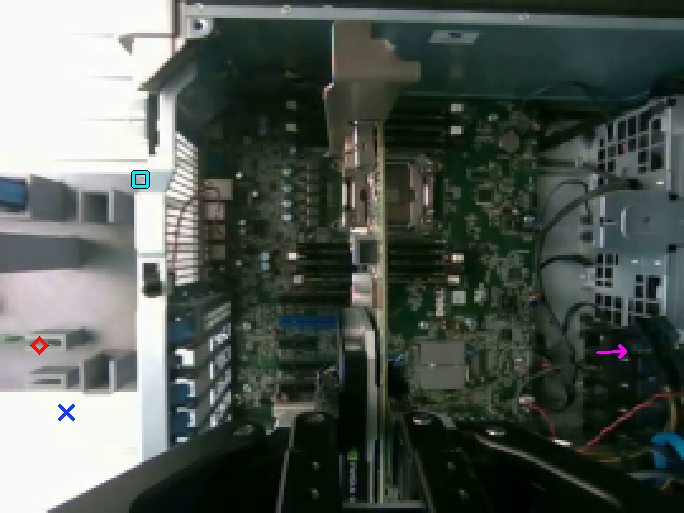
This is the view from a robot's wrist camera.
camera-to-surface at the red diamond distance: 15 in
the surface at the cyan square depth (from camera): 16 in
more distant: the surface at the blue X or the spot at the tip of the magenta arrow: The surface at the blue X
